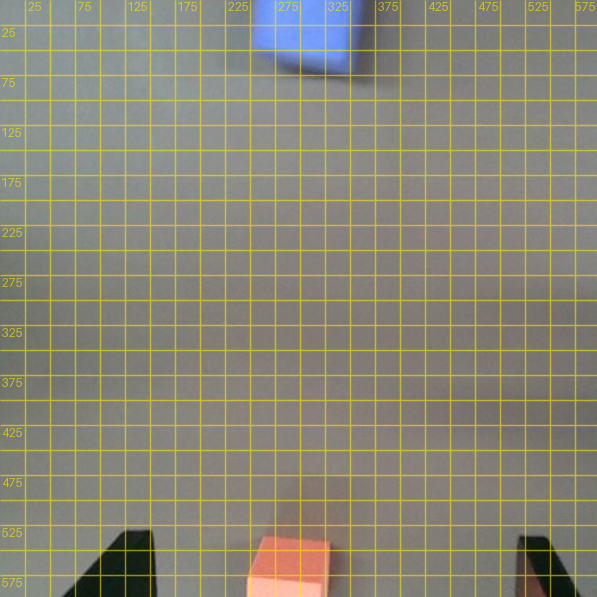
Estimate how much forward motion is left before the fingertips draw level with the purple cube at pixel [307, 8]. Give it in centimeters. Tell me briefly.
24.4 centimetres.
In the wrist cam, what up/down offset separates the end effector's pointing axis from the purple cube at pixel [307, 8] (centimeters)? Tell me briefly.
A correction of 22.8 centimetres up.
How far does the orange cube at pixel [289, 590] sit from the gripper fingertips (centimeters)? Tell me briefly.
The orange cube at pixel [289, 590] is 37.3 centimetres away.
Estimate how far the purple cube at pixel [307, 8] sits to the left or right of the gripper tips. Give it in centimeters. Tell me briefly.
Close to 3.3 centimetres left.
